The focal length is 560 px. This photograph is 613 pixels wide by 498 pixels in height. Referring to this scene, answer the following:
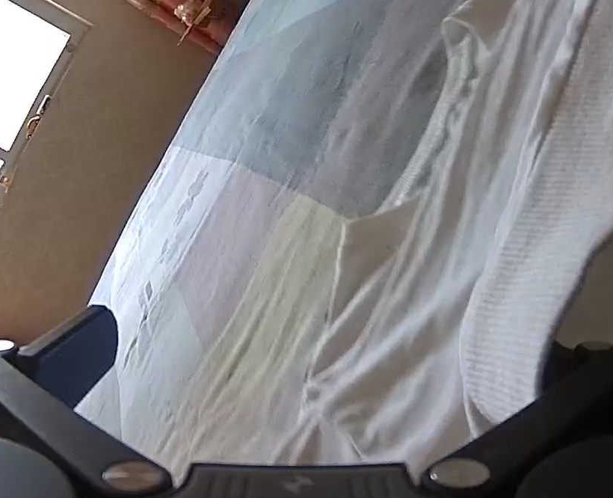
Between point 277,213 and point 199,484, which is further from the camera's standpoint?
point 277,213

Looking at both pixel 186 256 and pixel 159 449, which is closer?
pixel 159 449

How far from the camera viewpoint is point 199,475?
64 mm

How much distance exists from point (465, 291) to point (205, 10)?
1594mm

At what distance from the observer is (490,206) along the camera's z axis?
263mm

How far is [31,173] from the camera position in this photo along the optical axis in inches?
86.35

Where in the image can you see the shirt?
[565, 140]

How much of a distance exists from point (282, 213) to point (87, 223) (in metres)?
2.03

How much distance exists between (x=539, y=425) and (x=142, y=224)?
46.45 inches

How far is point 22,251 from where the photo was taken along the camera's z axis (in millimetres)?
2242

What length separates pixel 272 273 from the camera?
0.46 m

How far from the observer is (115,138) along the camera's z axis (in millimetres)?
2266

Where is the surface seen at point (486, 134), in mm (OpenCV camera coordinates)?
(98, -60, 286)

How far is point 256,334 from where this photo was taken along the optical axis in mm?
441

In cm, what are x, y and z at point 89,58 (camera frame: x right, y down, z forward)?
(-93.5, -79.7, 215.9)

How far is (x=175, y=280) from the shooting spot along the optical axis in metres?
0.71

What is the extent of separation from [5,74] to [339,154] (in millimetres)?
2268

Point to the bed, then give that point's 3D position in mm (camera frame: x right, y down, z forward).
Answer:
[303,96], at (-3, -166, 590)

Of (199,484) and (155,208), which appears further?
(155,208)
